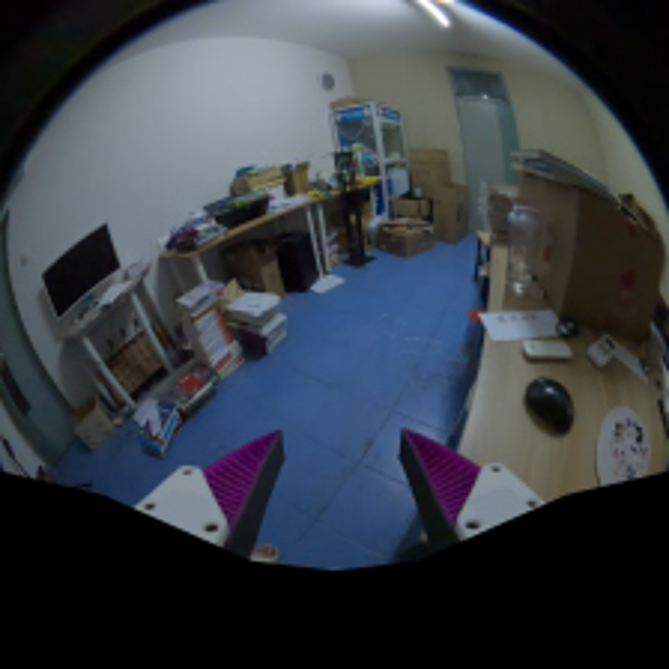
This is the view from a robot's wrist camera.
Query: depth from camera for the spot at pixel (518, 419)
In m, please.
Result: 0.29 metres
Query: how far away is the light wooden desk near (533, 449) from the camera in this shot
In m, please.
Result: 0.24 metres
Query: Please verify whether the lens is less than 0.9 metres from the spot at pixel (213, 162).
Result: nope
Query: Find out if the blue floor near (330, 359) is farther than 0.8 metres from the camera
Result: yep
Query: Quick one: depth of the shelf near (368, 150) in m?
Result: 2.80 metres
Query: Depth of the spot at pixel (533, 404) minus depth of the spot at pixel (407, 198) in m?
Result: -2.66 metres
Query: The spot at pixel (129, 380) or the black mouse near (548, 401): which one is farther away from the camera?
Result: the spot at pixel (129, 380)
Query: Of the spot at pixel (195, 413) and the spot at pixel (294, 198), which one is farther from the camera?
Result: the spot at pixel (294, 198)
